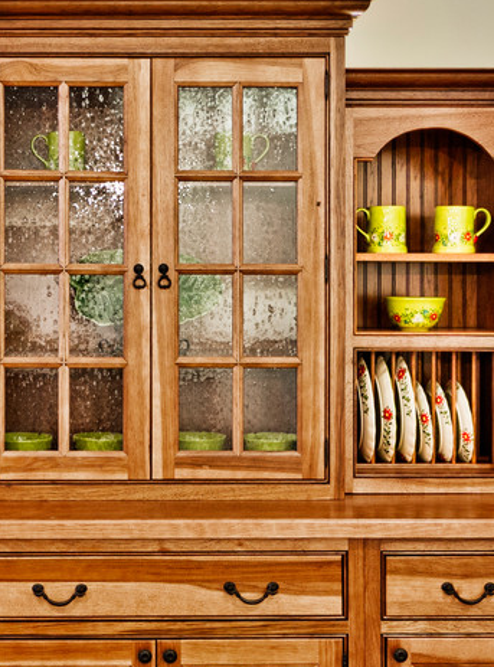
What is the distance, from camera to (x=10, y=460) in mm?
2545

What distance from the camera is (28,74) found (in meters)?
2.52

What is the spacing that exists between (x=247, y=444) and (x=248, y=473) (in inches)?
2.6

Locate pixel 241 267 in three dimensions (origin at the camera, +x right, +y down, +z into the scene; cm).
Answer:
(-2, -16, 260)

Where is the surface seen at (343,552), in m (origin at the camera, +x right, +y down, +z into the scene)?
(0.21, 0.48, 2.48)

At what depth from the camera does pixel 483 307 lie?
2991 millimetres

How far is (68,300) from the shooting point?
2579 mm

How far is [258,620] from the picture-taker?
2.46 metres

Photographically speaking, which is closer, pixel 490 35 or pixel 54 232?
pixel 54 232

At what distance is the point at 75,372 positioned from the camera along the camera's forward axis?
2.59 metres

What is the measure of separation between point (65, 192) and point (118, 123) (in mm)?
205

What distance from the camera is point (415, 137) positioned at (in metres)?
2.99

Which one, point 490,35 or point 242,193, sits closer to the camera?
point 242,193

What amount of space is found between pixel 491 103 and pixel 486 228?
32 centimetres

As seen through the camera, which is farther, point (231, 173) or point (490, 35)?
point (490, 35)

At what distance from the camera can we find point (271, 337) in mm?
2621

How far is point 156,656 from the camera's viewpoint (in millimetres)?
2435

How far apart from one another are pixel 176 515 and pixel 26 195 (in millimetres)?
819

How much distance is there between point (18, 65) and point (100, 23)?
0.21 meters

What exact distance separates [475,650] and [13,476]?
43.6 inches

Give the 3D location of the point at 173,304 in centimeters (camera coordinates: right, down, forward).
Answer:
(-17, -7, 258)
